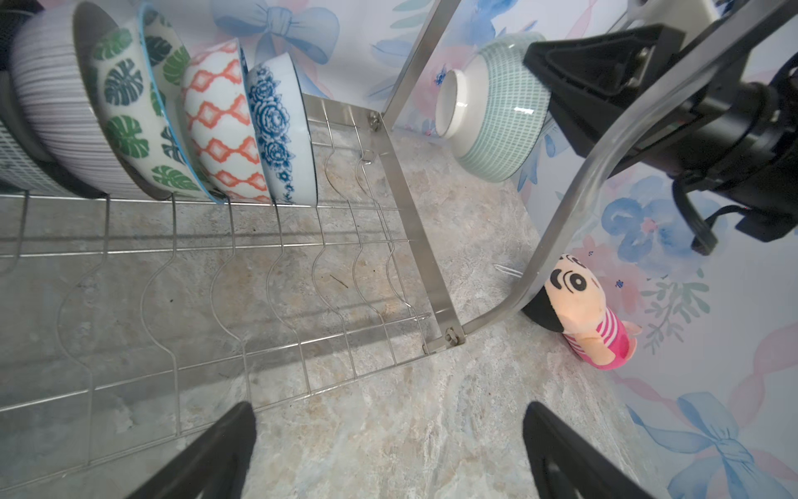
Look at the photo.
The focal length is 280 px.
**Question:** How far apart are the fingertips and the pink plush doll? Roughly is fine. Use a full sentence.
**Answer:** Measured at the fingertips, my distance to the pink plush doll is 34 cm.

**Question:** To point the jaws dead-on at the bowl at pixel 272,82, how much should they move horizontally and vertically in the gripper frame? Roughly is fine. Use a full sentence.
**Answer:** The alignment correction needed for the bowl at pixel 272,82 in the end effector's frame is 8 cm to the left and 10 cm up.

**Question:** Estimate how much forward motion is left before the fingertips draw even with the bowl at pixel 272,82. Roughly is fine. Use a full sentence.
**Answer:** For the fingertips to be even with the bowl at pixel 272,82, the arm must advance 17 cm.

